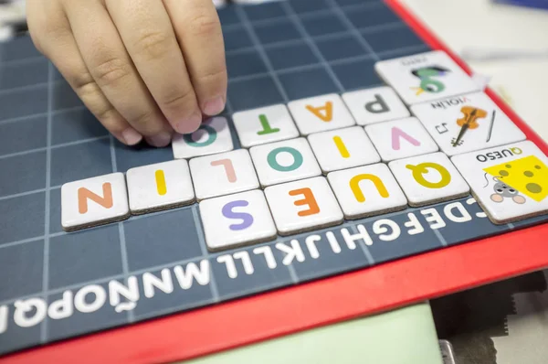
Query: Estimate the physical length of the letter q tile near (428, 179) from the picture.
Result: 2.5 centimeters
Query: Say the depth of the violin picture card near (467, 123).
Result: 24.7 centimeters
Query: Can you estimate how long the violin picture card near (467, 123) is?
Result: 3.7 centimeters
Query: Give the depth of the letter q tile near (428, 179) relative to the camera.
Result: 22.8 centimeters
